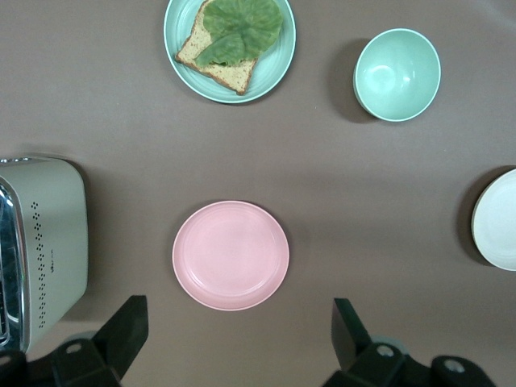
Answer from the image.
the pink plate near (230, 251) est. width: 201 mm
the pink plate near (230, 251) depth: 555 mm
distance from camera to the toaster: 391 mm
